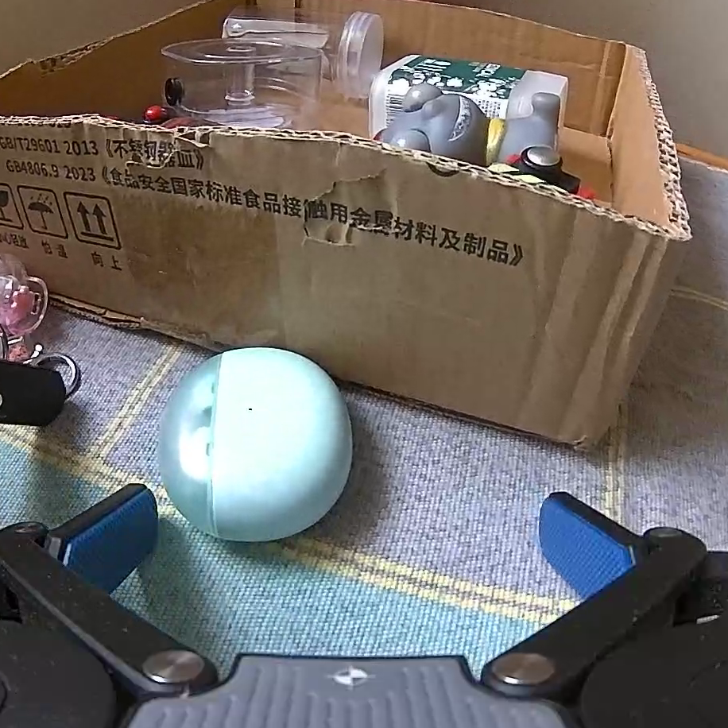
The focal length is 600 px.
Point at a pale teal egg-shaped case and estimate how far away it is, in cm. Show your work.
Location: (256, 442)
Opposite edges: (157, 445), (352, 445)
Apparent span = 352 − 157 = 195 px
Physical span ≈ 5.0 cm
Depth = focal length × physical span / apparent span = 600 × 5.0 / 195 = 15.4 cm
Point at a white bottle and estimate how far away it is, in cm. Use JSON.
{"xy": [466, 80], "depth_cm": 23.4}
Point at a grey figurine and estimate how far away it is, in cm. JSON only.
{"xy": [443, 128], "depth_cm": 19.5}
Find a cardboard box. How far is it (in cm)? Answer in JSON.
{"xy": [371, 259], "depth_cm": 14.4}
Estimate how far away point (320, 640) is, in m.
0.13
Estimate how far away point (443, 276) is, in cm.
13.9
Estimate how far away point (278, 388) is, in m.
0.15
